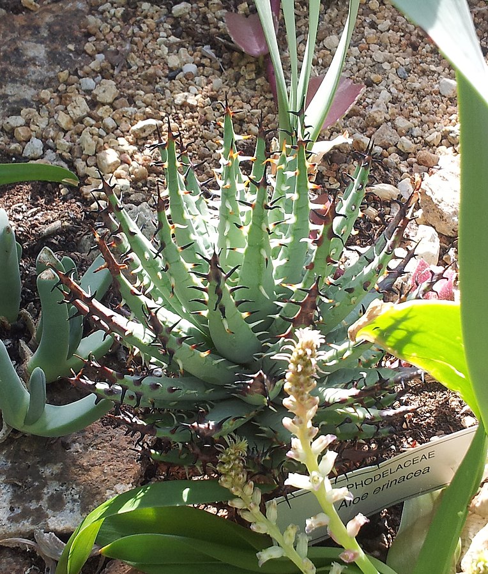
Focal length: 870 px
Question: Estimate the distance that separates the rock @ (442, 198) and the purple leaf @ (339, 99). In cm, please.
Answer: I'd say 11.3cm.

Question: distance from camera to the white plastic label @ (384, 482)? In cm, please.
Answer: Roughly 43.8cm from the viewpoint.

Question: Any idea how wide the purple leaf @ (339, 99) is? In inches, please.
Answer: Somewhere near 1.4in.

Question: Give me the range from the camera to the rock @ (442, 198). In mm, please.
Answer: The camera is 650mm from the rock @ (442, 198).

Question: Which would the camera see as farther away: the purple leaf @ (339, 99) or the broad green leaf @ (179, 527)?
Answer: The purple leaf is farther.

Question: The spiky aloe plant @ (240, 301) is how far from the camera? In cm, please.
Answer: About 40.9cm from the camera.

